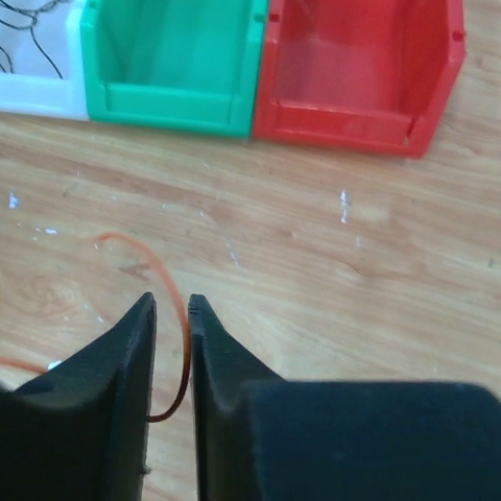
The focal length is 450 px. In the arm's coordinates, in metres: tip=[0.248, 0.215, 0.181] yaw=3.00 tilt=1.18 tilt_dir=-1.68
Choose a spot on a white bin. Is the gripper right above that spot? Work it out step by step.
White bin: at (28, 91)
Where the gripper would land: (205, 350)
Offset right in the picture ≈ -0.127 m
Offset up in the picture ≈ 0.185 m
Picture right, in the arm's axes = (cos(yaw), sin(yaw)) = (cos(3.00), sin(3.00)) = (-0.990, 0.141)
Picture up, in the arm's axes = (-sin(yaw), cos(yaw)) = (-0.141, -0.990)
Move = offset right · picture right + offset up · picture up = -0.127 · (-0.990, 0.141) + 0.185 · (-0.141, -0.990) = (0.100, -0.201) m
Goal = tip + move = (0.248, 0.215) + (0.100, -0.201) = (0.348, 0.014) m
Length of the move = √(0.100² + (-0.201)²) = 0.225 m
Lined up (within 0.02 m)? 0.225 ≥ 0.02, so no
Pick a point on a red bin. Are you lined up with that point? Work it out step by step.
Red bin: at (363, 56)
Where the gripper would land: (205, 350)
Offset right in the picture ≈ 0.131 m
Offset up in the picture ≈ 0.231 m
Picture right, in the arm's axes = (cos(yaw), sin(yaw)) = (cos(3.00), sin(3.00)) = (-0.990, 0.141)
Picture up, in the arm's axes = (-sin(yaw), cos(yaw)) = (-0.141, -0.990)
Move = offset right · picture right + offset up · picture up = 0.131 · (-0.990, 0.141) + 0.231 · (-0.141, -0.990) = (-0.162, -0.210) m
Goal = tip + move = (0.248, 0.215) + (-0.162, -0.210) = (0.086, 0.005) m
Length of the move = √((-0.162)² + (-0.210)²) = 0.265 m
Lined up (within 0.02 m)? 0.265 ≥ 0.02, so no
